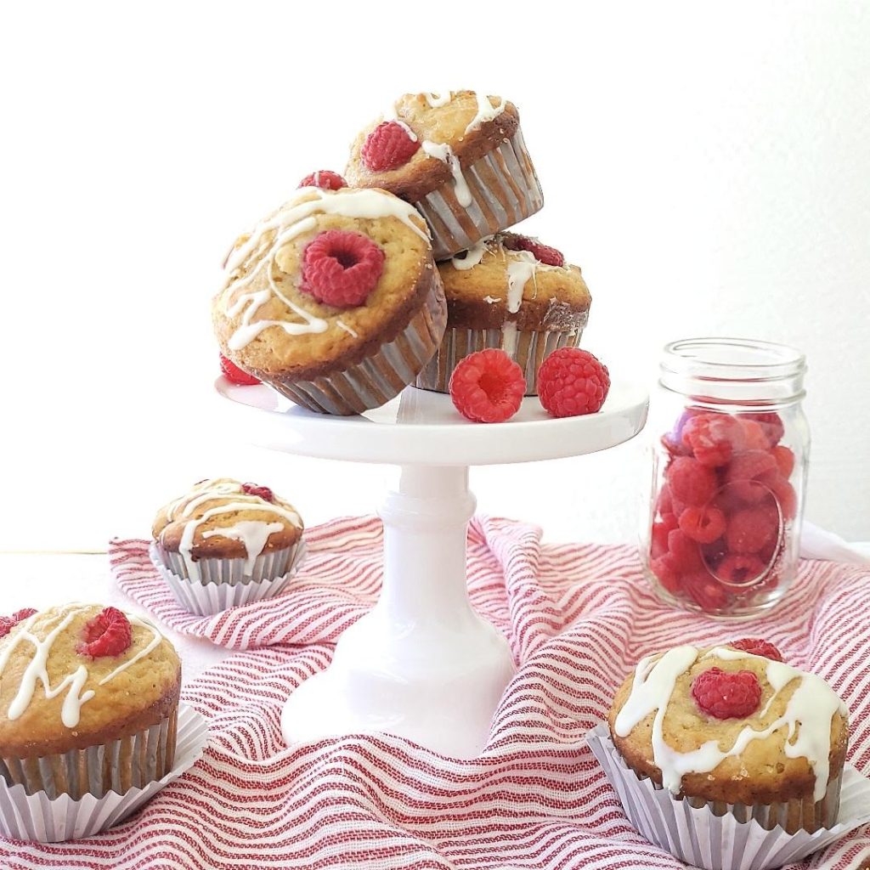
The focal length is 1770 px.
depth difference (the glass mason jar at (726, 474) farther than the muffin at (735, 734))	16.7 centimetres
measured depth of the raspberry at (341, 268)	57.3 centimetres
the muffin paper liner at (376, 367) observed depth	58.5 centimetres
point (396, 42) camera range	98.0 centimetres
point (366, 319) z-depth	57.7 centimetres
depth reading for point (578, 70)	98.3 centimetres
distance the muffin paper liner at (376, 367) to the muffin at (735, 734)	16.6 centimetres
